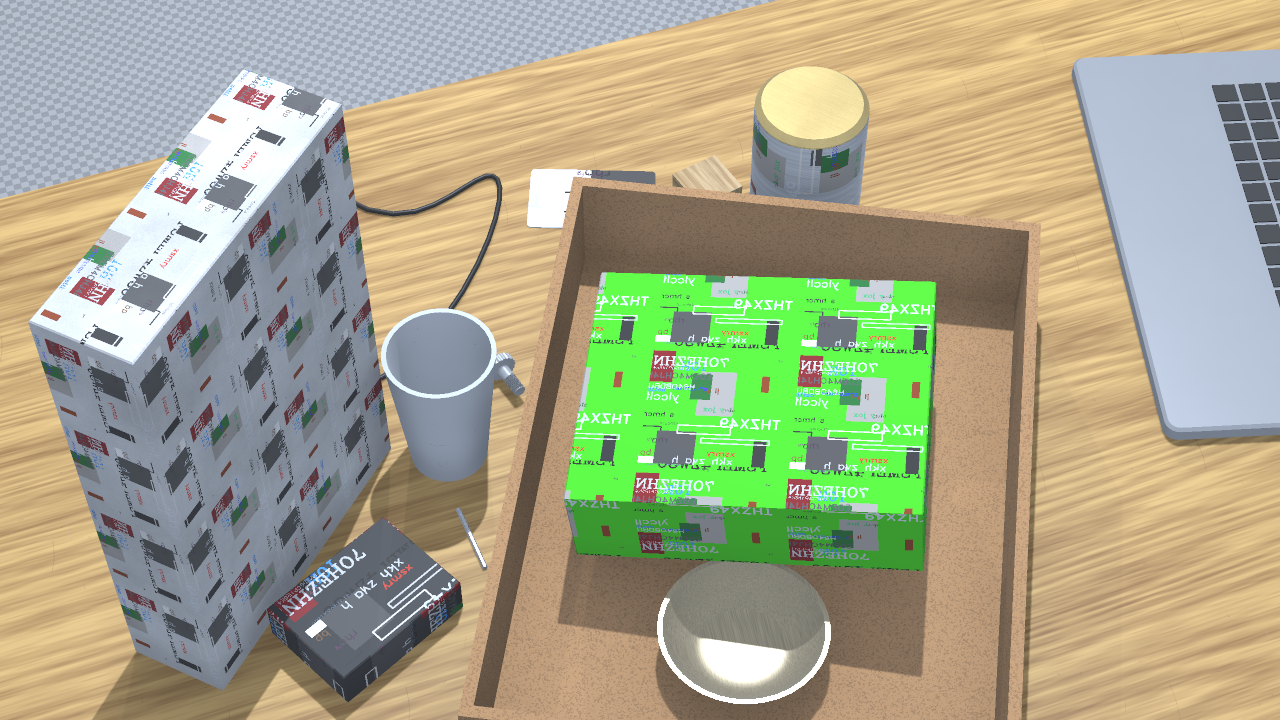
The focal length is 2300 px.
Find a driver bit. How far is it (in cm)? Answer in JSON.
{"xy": [471, 538], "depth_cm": 139.3}
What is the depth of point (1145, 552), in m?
1.390
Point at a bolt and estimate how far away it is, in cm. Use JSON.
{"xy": [507, 373], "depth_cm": 145.9}
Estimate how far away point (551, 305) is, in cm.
141.4
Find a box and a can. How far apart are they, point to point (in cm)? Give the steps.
Box: at (756, 421), depth ≈ 133.5 cm
Can: at (809, 136), depth ≈ 145.5 cm
Difference across the image ≈ 18.2 cm
Depth difference = 145.5 − 133.5 = 12.0 cm
Straight-line distance = √(difference across the image² + depth difference²) = √(18.2² + 12.0²) = 21.8 cm
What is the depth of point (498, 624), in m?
1.303
